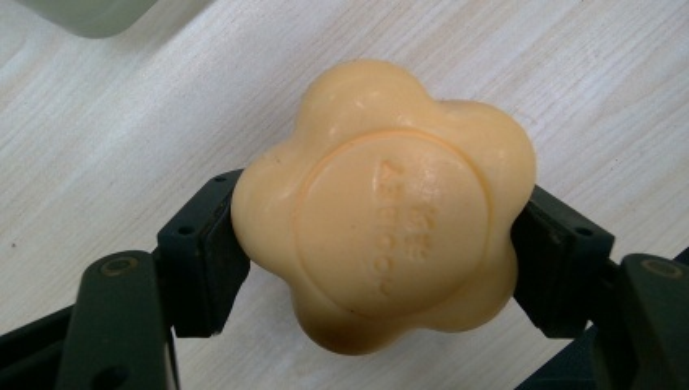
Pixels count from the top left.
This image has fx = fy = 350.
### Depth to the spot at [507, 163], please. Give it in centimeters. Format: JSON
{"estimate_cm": 7.2}

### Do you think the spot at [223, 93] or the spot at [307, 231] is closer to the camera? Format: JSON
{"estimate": "spot at [307, 231]"}

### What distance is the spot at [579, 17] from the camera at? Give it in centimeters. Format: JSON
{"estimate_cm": 13.2}

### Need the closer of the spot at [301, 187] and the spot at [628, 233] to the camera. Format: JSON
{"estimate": "spot at [301, 187]"}

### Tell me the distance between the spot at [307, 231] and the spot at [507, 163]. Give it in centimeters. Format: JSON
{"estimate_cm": 4.3}

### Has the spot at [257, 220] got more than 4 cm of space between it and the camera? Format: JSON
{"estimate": true}

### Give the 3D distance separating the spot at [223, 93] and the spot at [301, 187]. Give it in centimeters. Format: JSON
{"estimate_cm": 7.9}

